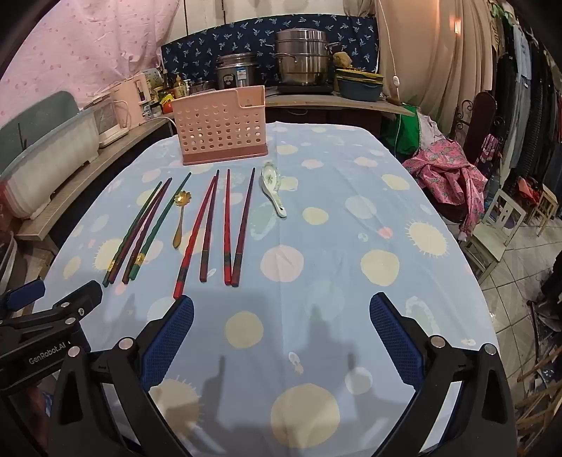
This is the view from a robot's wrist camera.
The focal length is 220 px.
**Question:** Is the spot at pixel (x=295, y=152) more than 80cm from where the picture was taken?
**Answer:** no

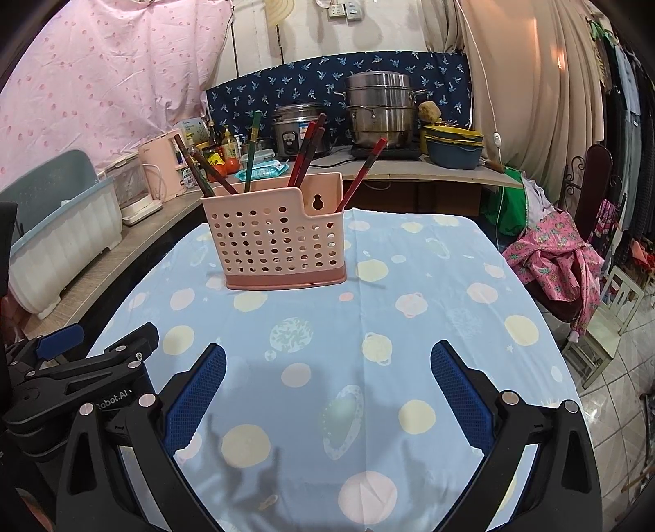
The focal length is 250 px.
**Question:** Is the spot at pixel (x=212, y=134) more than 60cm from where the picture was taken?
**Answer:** yes

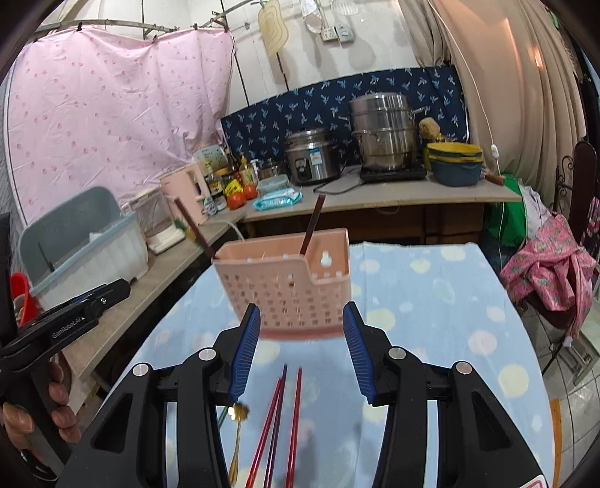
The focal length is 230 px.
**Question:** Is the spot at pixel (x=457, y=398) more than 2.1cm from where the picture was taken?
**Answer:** yes

